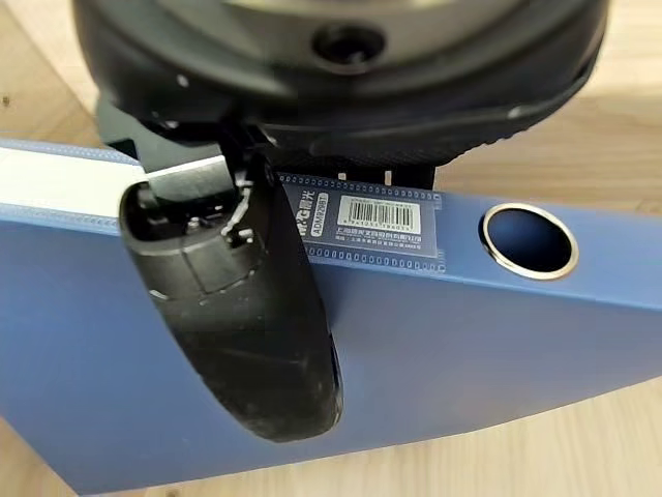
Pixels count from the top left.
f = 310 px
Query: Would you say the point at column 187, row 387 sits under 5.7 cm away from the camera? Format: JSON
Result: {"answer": false}
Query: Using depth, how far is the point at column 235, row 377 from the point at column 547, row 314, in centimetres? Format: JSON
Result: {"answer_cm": 9.1}
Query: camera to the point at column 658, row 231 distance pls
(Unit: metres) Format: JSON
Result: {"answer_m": 0.100}
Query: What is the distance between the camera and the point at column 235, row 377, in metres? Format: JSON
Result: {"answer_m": 0.068}
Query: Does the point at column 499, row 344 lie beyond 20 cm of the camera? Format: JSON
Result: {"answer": false}
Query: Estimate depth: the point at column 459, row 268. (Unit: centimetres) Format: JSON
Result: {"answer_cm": 8.8}
